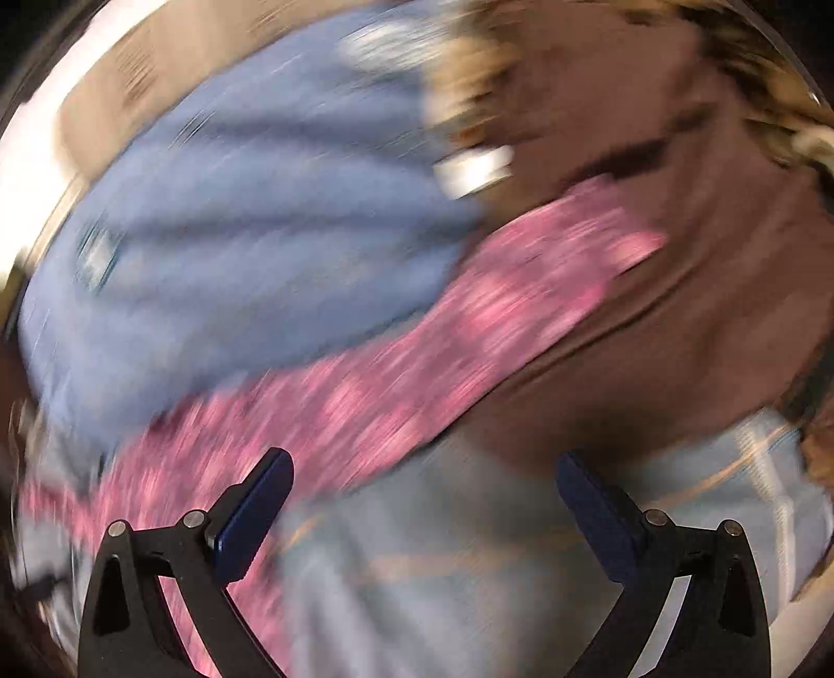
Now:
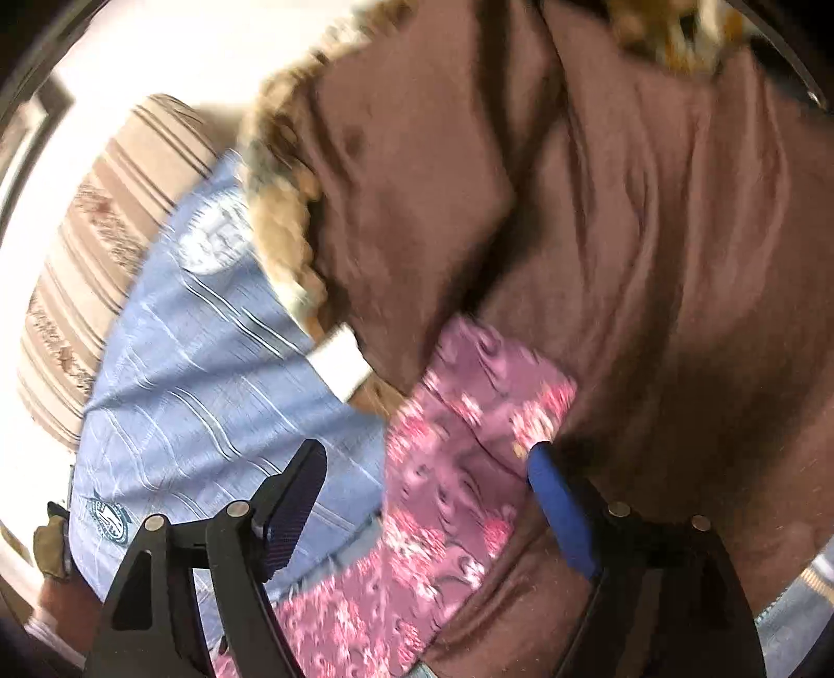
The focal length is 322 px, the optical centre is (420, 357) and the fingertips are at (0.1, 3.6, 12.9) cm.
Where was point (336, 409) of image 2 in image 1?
[438, 203]
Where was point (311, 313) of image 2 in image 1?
[468, 128]
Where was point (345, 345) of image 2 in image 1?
[479, 162]
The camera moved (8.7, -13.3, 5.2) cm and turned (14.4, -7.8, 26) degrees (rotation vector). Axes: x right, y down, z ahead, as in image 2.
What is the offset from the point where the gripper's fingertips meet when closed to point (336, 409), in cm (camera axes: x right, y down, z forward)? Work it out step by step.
Same point in image 1: (438, 203)
Lens distortion: too large to triangulate
Estimated depth ≈ 32.6 cm
Right of the camera ≈ -8.8 cm
Down from the camera ≈ 5.4 cm
Offset = (right, down, depth) - fingertips = (-8.8, 5.4, 32.6) - (0.1, 3.6, 12.9) = (-8.9, 1.8, 19.7) cm
Would the fingertips close on that exact spot? no
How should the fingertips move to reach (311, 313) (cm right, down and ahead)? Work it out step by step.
Same point in image 1: (468, 128)
Lens distortion: too large to triangulate
Estimated depth ≈ 29.6 cm
Right of the camera ≈ -10.6 cm
Down from the camera ≈ -4.2 cm
Offset = (right, down, depth) - fingertips = (-10.6, -4.2, 29.6) - (0.1, 3.6, 12.9) = (-10.7, -7.8, 16.7) cm
Would the fingertips close on that exact spot? no
